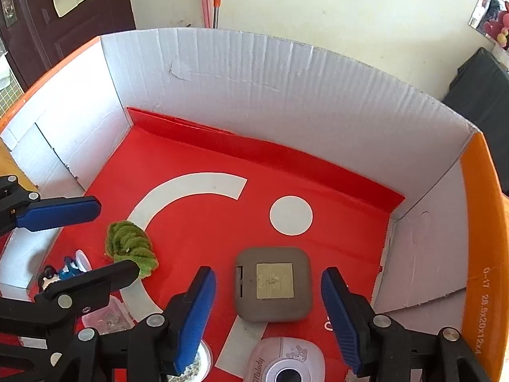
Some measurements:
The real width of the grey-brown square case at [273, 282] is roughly 5 cm.
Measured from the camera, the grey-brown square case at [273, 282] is 14 cm away.
